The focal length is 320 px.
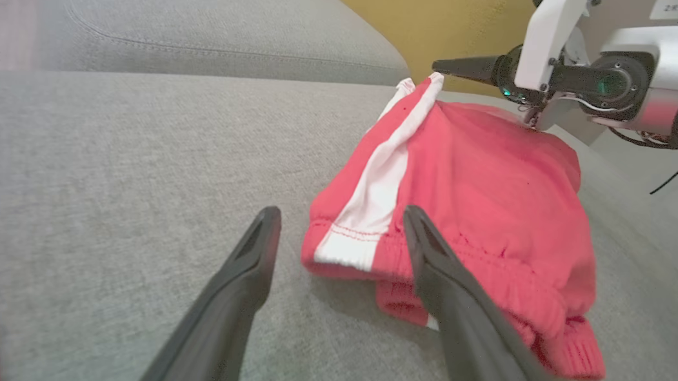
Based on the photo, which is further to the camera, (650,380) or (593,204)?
(593,204)

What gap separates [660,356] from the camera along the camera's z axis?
205 mm

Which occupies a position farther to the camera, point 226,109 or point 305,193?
point 226,109

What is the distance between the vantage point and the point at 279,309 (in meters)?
0.12

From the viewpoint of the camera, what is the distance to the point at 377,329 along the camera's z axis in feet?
0.43

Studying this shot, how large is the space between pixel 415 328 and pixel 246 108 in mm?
176

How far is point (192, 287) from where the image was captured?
0.12 meters

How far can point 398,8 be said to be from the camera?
0.64 meters

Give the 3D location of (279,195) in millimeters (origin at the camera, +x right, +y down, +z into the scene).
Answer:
(-32, 3, 169)

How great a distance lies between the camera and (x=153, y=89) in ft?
0.66

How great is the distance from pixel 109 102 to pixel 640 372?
0.36m

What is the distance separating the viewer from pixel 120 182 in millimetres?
140

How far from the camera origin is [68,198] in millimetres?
125

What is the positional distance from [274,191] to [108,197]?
0.243 feet

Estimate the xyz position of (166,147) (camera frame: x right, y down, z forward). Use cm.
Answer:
(-9.1, -2.3, 16.6)

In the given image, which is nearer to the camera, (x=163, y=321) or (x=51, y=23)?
(x=163, y=321)

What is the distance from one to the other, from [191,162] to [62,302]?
8.4 cm

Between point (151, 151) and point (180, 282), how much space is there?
0.260 feet

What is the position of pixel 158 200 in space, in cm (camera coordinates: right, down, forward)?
(-8.1, 0.4, 14.0)

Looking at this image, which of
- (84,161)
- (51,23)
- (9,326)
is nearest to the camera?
(9,326)

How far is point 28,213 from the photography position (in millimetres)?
115

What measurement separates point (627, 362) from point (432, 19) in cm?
59.4

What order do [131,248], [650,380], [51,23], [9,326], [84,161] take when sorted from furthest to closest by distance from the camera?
[51,23]
[650,380]
[84,161]
[131,248]
[9,326]
